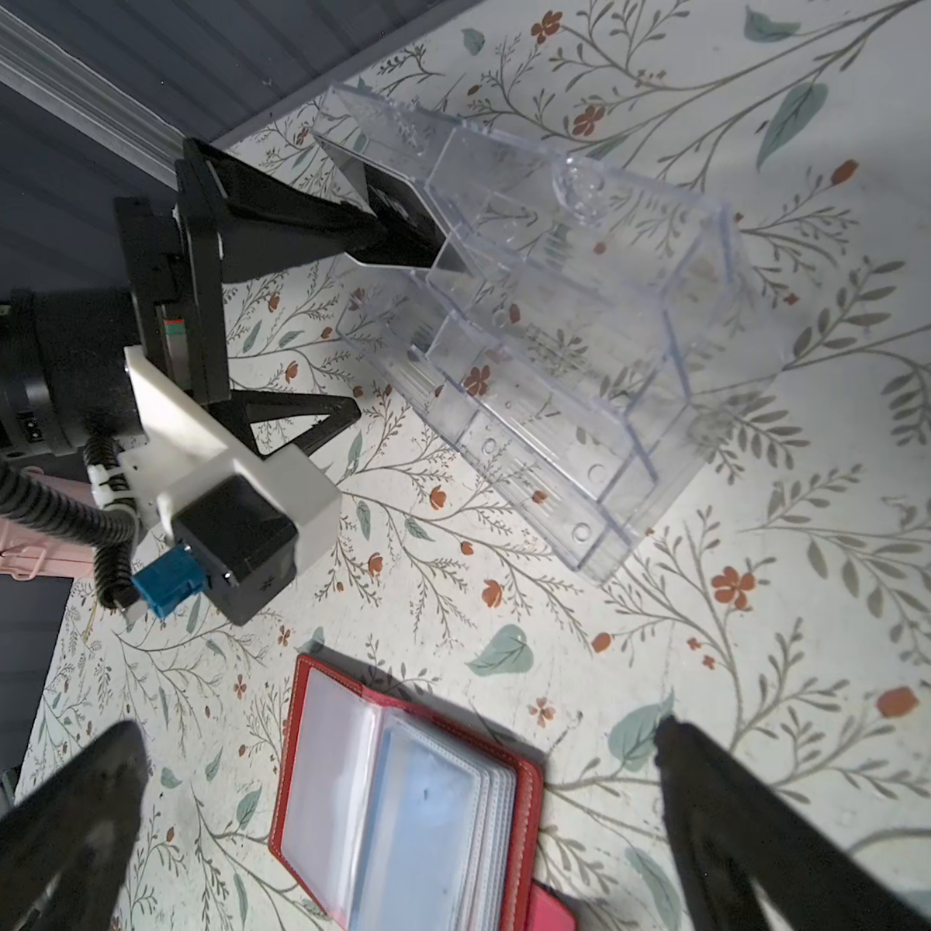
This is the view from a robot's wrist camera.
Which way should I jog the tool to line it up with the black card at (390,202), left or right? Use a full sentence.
Aligning the TCP with the black card at (390,202) requires a shift to the left.
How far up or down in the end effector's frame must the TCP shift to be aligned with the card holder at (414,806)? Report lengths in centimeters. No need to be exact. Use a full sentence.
The up/down offset of the card holder at (414,806) from the tool axis, in the tool frame, is 15cm down.
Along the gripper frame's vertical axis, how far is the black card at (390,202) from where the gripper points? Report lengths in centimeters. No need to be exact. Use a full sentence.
The TCP, moving up or down in the gripper frame to center on the black card at (390,202), needs to go 8cm up.
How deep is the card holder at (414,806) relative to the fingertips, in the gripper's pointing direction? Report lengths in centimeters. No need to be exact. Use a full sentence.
The gripper's remaining advance to be level with the card holder at (414,806) is 8cm.
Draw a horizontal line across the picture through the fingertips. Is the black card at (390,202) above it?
Yes.
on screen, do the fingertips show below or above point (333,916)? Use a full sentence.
The fingertips appear above point (333,916) in the picture.
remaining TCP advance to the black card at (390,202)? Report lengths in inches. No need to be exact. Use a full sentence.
The approach depth from the fingertips to the black card at (390,202) is about 7in.
